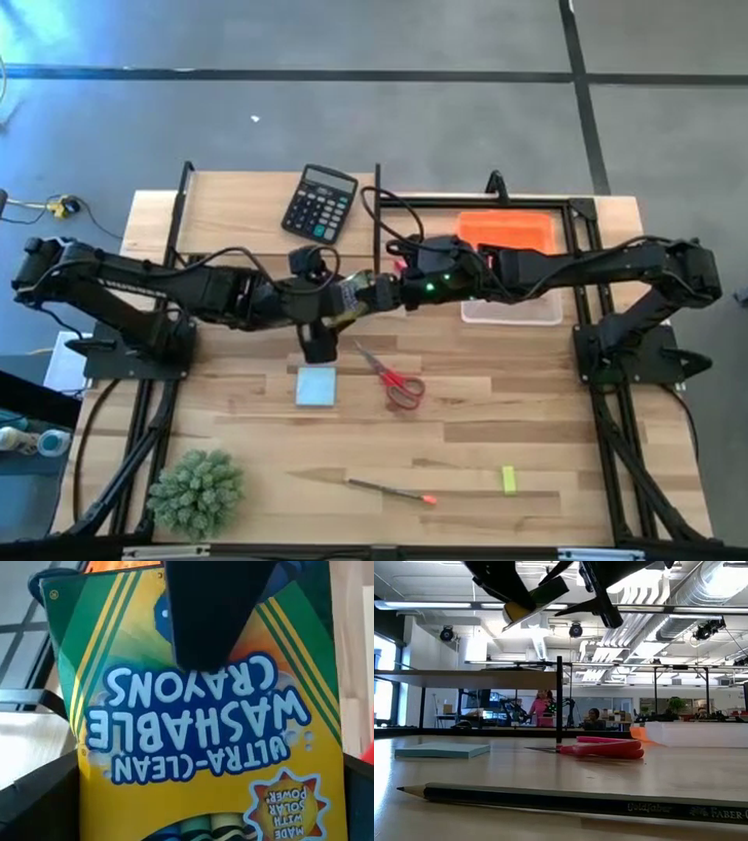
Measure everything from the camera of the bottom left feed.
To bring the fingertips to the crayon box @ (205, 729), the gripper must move 5 millimetres left, 22 millimetres up and 23 millimetres back.
